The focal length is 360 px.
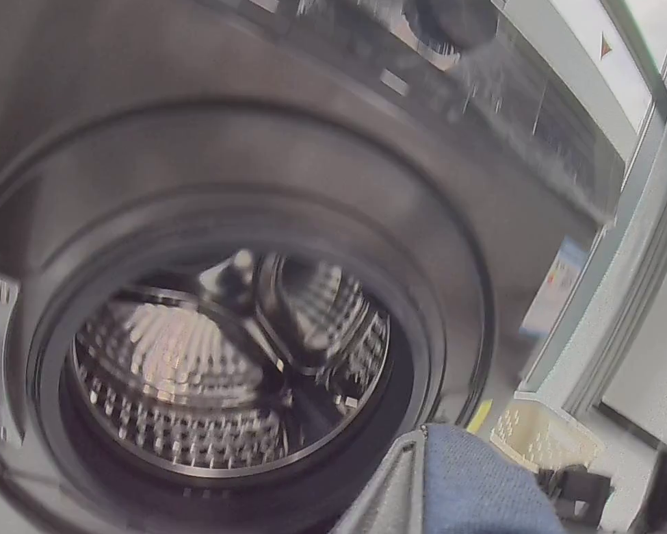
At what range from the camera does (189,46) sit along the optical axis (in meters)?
0.162

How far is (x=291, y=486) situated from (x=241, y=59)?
1.290 ft

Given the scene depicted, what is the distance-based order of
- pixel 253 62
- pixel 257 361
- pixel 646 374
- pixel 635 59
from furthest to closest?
1. pixel 646 374
2. pixel 635 59
3. pixel 257 361
4. pixel 253 62

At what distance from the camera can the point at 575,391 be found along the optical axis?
5.061 ft

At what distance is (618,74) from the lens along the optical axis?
4.009ft

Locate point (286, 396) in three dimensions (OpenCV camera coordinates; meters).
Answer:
(-0.087, 0.226, 0.621)

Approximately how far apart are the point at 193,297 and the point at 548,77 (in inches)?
20.05

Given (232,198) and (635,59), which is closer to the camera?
(232,198)

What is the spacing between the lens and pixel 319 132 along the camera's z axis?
0.666 ft

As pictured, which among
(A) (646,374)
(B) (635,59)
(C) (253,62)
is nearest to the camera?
(C) (253,62)

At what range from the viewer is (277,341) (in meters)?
0.586

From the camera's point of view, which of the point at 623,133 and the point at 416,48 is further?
the point at 623,133

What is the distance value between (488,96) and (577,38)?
1.475 metres

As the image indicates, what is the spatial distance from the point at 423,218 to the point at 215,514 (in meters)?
0.347

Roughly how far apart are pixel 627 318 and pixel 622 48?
4.812 feet

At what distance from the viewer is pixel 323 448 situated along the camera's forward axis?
0.397m

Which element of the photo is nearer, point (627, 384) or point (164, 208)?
point (164, 208)

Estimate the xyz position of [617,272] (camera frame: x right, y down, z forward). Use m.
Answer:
(1.429, 0.042, 1.438)

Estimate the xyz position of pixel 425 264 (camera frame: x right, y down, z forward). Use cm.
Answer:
(7.0, -0.2, 26.7)

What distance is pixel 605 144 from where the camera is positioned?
281 mm

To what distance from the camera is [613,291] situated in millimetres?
1438

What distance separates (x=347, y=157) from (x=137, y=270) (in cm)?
14.0

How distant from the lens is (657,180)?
1.316m
